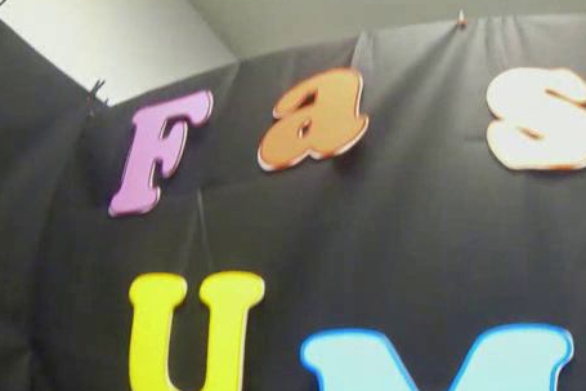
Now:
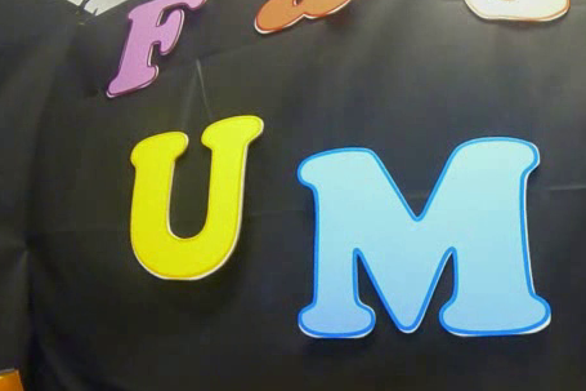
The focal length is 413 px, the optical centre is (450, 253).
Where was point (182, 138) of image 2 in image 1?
[180, 285]
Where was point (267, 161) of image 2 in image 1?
[269, 329]
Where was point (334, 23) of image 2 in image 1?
[342, 165]
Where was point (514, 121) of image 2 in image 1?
[545, 300]
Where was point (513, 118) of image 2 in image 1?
[544, 295]
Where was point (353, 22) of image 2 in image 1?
[364, 164]
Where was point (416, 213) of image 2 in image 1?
out of view
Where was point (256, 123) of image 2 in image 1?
[257, 284]
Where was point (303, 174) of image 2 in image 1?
[306, 355]
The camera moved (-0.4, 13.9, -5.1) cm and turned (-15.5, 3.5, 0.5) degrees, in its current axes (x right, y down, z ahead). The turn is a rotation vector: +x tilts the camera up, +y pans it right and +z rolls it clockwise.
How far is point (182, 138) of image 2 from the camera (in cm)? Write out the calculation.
Same point in image 1: (180, 285)
Lens distortion: too large to triangulate
Depth ≈ 59.3 cm
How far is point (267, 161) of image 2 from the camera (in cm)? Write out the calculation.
Same point in image 1: (269, 329)
Lens distortion: too large to triangulate
Depth ≈ 57.8 cm
